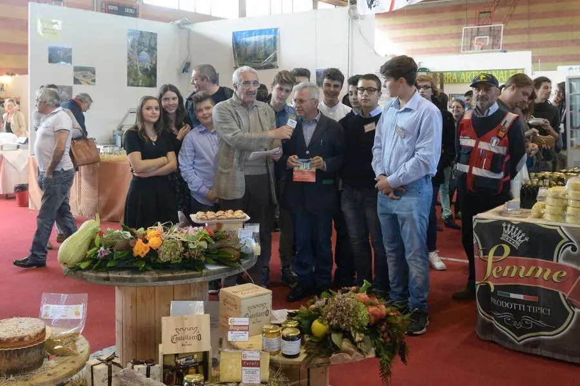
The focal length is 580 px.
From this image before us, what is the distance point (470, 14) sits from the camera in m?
16.2

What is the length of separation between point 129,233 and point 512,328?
6.91ft

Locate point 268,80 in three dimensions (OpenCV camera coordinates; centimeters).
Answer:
(-32, -169, 871)

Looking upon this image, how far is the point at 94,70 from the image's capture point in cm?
838

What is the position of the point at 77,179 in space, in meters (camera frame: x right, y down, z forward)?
(-2.66, -0.17, 7.25)

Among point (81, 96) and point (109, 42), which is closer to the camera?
point (81, 96)

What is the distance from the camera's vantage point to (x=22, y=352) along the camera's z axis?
1.84 m

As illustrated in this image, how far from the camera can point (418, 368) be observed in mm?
2936

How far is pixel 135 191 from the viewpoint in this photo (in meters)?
3.78

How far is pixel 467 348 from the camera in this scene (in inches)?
126

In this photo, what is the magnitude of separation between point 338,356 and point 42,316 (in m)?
1.19

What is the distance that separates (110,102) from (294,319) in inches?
276

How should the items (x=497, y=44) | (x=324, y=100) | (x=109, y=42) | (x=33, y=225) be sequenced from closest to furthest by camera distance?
(x=324, y=100)
(x=33, y=225)
(x=109, y=42)
(x=497, y=44)

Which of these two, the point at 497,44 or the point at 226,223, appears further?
the point at 497,44

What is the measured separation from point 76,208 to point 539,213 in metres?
5.83

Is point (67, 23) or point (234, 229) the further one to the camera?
point (67, 23)

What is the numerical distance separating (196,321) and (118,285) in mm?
429

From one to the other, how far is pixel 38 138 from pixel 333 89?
254 cm

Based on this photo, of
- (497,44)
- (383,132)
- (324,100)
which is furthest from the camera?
(497,44)

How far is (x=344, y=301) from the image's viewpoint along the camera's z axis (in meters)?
2.29

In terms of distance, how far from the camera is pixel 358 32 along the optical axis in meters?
7.66

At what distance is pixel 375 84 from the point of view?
12.2 ft

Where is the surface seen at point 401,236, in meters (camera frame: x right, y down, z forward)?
(0.67, 0.26, 3.45)
